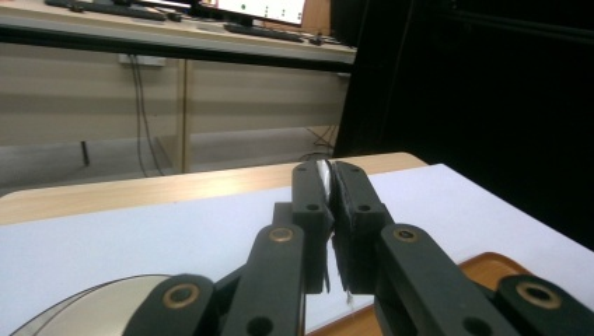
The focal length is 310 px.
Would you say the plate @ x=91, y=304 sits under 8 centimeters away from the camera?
No
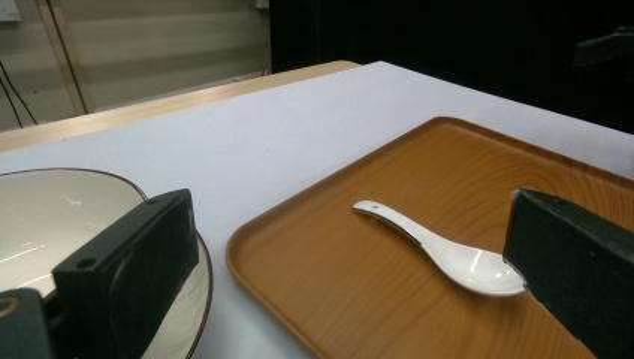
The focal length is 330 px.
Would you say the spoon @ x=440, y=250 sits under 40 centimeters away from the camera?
Yes
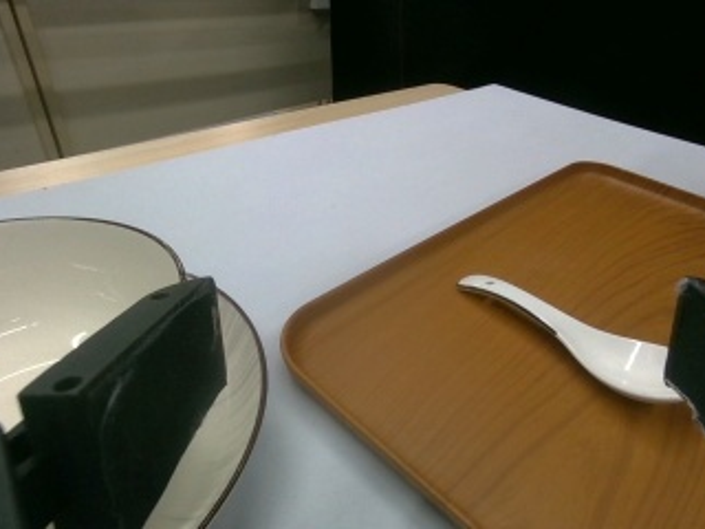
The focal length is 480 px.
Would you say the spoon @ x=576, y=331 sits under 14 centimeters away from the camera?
No
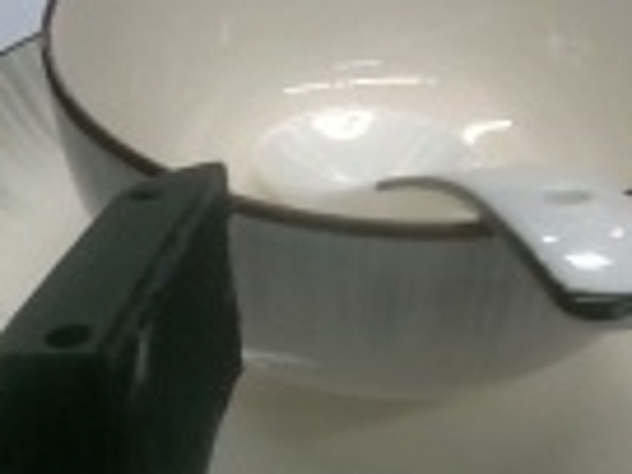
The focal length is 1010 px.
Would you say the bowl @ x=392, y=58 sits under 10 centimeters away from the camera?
No
